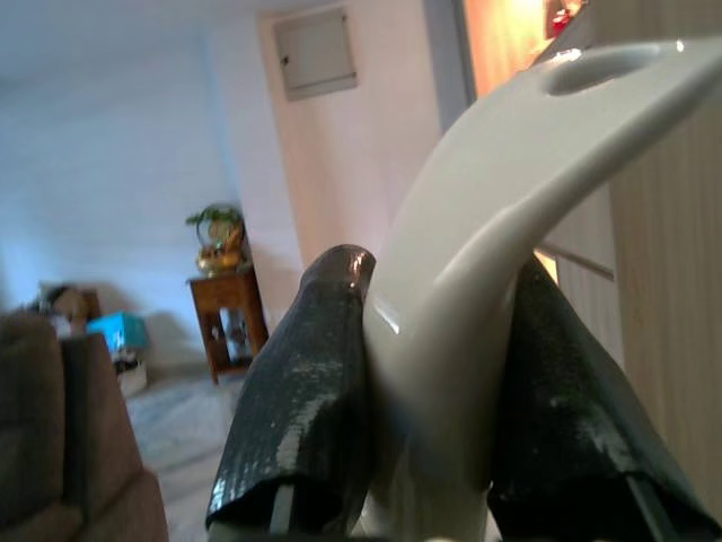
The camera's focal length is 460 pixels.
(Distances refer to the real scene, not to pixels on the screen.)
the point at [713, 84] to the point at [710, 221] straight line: 881 mm
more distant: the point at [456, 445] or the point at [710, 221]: the point at [710, 221]
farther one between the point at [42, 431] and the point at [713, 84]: the point at [42, 431]
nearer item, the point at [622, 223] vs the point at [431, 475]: the point at [431, 475]
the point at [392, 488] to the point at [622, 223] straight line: 853 mm
